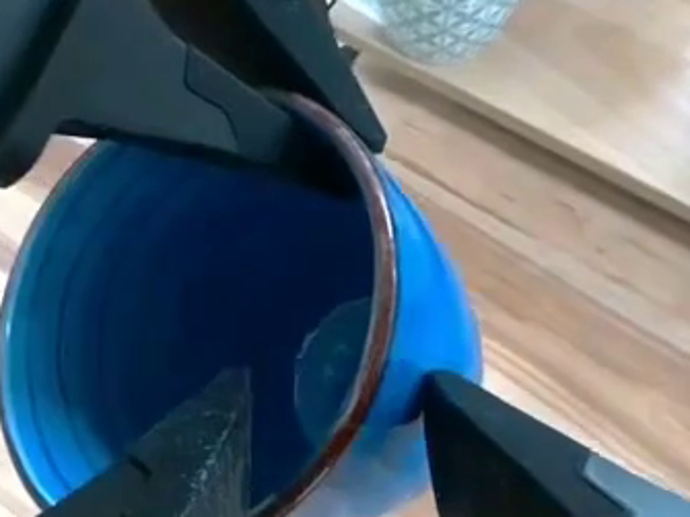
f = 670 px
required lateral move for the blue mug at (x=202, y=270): left
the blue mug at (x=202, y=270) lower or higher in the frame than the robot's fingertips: higher
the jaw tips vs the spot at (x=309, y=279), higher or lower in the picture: lower
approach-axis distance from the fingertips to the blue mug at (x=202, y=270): 6.1 centimeters
